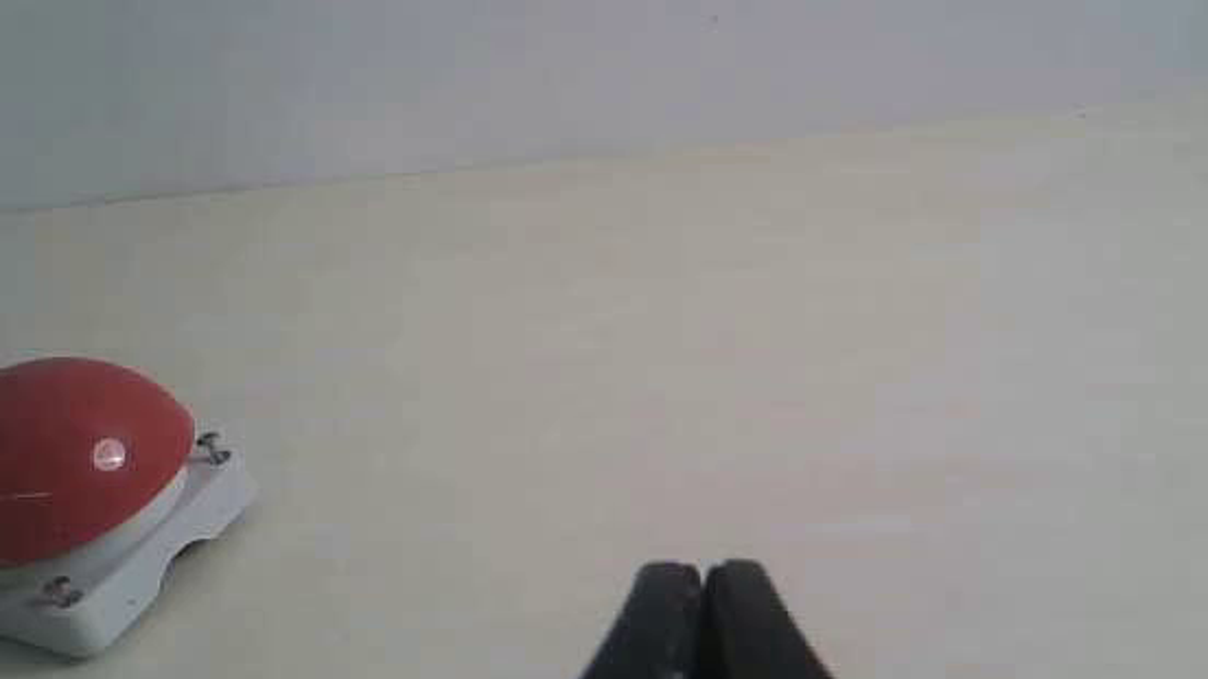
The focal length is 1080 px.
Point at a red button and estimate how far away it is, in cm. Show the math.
Location: (77, 436)
Edges: (124, 366), (124, 636)
Apparent size = 636 - 366 = 270 px
Real size ≈ 9.0 cm
Depth = focal length * real size / apparent size = 1080 * 9.0 / 270 = 36.0 cm
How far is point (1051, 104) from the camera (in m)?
0.698
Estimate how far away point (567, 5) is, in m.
0.626
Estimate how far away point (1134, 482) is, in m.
0.400
